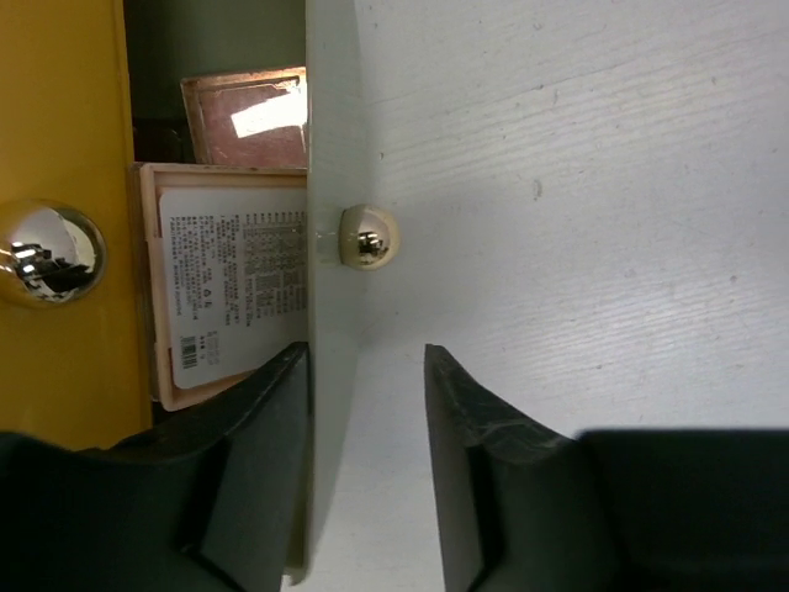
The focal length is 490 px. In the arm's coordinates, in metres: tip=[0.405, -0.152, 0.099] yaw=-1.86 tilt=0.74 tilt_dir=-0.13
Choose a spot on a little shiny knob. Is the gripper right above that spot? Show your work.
Little shiny knob: pixel (367, 237)
Spot straight below the gripper: (399, 309)
Gap right in the picture ≈ -0.004 m
Gap up in the picture ≈ 0.035 m
Picture right, in the arm's axes = (cos(yaw), sin(yaw)) = (cos(-1.86), sin(-1.86)) = (-0.285, -0.958)
Picture up, in the arm's axes = (-sin(yaw), cos(yaw)) = (0.958, -0.285)
Move = gap right · picture right + gap up · picture up = -0.004 · (-0.285, -0.958) + 0.035 · (0.958, -0.285) = (0.035, -0.006) m
New position = tip + move = (0.405, -0.152) + (0.035, -0.006) = (0.440, -0.158) m
Distance to move = √(0.035² + (-0.006)²) = 0.036 m
Lined up (within 0.02 m)? 0.036 ≥ 0.02, so no
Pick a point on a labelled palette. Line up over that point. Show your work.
Labelled palette: pixel (228, 290)
Spot straight below the gripper: (399, 309)
Gap right in the picture ≈ -0.040 m
Gap up in the picture ≈ 0.022 m
Picture right, in the arm's axes = (cos(yaw), sin(yaw)) = (cos(-1.86), sin(-1.86)) = (-0.285, -0.958)
Picture up, in the arm's axes = (-sin(yaw), cos(yaw)) = (0.958, -0.285)
Move = gap right · picture right + gap up · picture up = -0.040 · (-0.285, -0.958) + 0.022 · (0.958, -0.285) = (0.032, 0.032) m
New position = tip + move = (0.405, -0.152) + (0.032, 0.032) = (0.437, -0.120) m
Distance to move = √(0.032² + 0.032²) = 0.045 m
Lined up already (within 0.02 m)? 0.045 ≥ 0.02, so no
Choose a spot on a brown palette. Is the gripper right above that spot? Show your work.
Brown palette: pixel (247, 117)
Spot straight below the gripper: (399, 309)
Gap right in the picture ≈ -0.056 m
Gap up in the picture ≈ 0.082 m
Picture right, in the arm's axes = (cos(yaw), sin(yaw)) = (cos(-1.86), sin(-1.86)) = (-0.285, -0.958)
Picture up, in the arm's axes = (-sin(yaw), cos(yaw)) = (0.958, -0.285)
Move = gap right · picture right + gap up · picture up = -0.056 · (-0.285, -0.958) + 0.082 · (0.958, -0.285) = (0.095, 0.030) m
New position = tip + move = (0.405, -0.152) + (0.095, 0.030) = (0.500, -0.122) m
Distance to move = √(0.095² + 0.030²) = 0.100 m
Lined up (within 0.02 m)? 0.100 ≥ 0.02, so no
